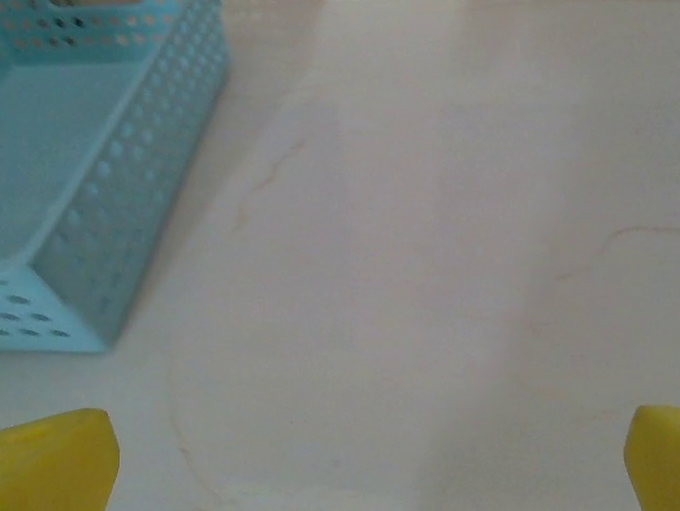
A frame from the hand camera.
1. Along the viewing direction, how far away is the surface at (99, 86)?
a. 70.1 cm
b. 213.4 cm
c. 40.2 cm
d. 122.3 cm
c. 40.2 cm
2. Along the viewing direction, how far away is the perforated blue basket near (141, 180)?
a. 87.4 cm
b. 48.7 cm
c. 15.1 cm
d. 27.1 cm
d. 27.1 cm
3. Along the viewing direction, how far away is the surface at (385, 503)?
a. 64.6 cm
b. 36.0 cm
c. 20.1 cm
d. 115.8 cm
c. 20.1 cm
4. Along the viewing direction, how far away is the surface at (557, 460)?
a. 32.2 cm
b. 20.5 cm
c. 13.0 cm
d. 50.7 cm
b. 20.5 cm
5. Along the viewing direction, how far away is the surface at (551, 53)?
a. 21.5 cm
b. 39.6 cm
b. 39.6 cm
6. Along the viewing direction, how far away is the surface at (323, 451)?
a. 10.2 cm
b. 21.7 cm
b. 21.7 cm
